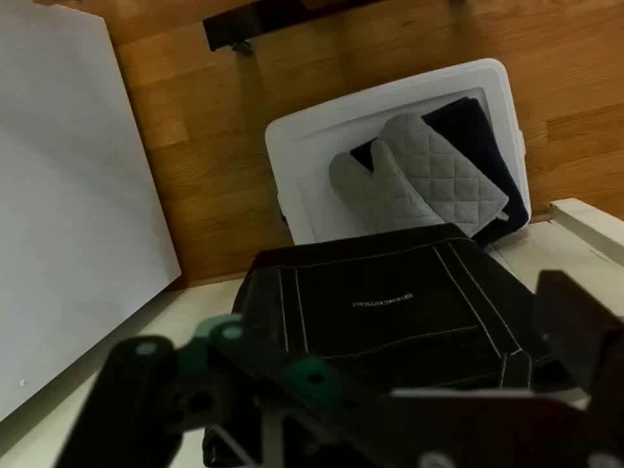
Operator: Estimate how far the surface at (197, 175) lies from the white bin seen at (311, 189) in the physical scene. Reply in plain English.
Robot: Just about 40.5 centimeters.
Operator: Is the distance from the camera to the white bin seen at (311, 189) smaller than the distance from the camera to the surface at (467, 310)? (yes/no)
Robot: no
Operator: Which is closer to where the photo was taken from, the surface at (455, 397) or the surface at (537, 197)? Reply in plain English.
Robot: The surface at (455, 397) is closer to the camera.
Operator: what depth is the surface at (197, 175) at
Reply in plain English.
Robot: About 143.1 centimeters.
